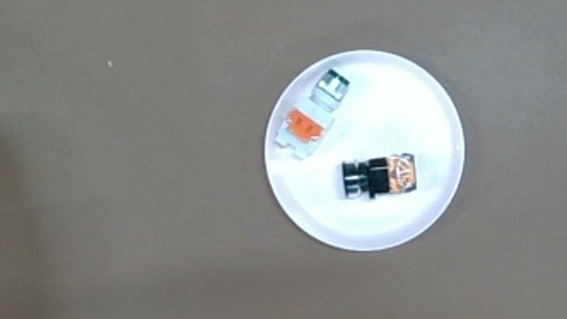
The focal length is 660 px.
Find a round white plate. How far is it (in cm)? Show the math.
Pixel: (395, 110)
Edge pixels: (265, 150), (463, 150)
Apparent size = 463 - 265 = 198 px
Physical size ≈ 18.4 cm
Distance = focal length · physical size / apparent size = 660 · 18.4 / 198 = 61.3 cm
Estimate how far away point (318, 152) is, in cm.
62.8
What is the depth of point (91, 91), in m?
0.632
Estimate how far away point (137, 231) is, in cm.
64.8
